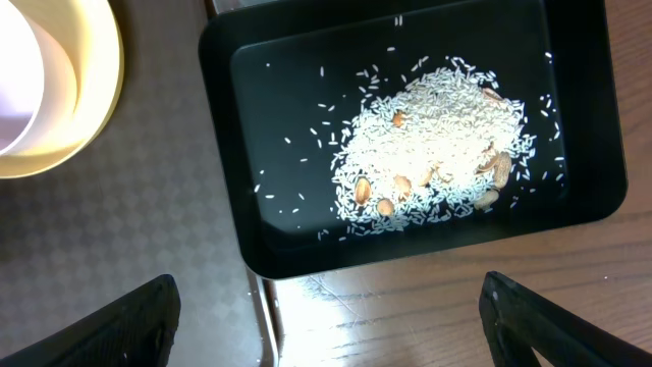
Find the distance between the spot at (x=228, y=227) and the camera. Roughly is fine.
=> around 27 centimeters
From the camera's point of view, is the spot at (x=263, y=316) more than 20 centimeters away? Write 1 for yes and 0 for no.
=> 1
Between the spot at (x=263, y=316) and the spot at (x=273, y=90), how far is it? Roughly is fine.
=> around 18 centimeters
Checking: how far is the spot at (x=450, y=305) from the spot at (x=508, y=25)? Roughly is fine.
=> around 23 centimeters
Can you tell how far the spot at (x=450, y=305) is from the camera? Roughly is fine.
=> around 27 centimeters
Tell me the distance from the camera to the spot at (x=393, y=159). Roughly is fine.
=> around 26 centimeters
For this image, determine the depth of the spot at (x=273, y=90). Roughly is fine.
=> around 26 centimeters
From this vantage point, how far off is the spot at (x=125, y=106)? Roughly is fine.
=> around 26 centimeters
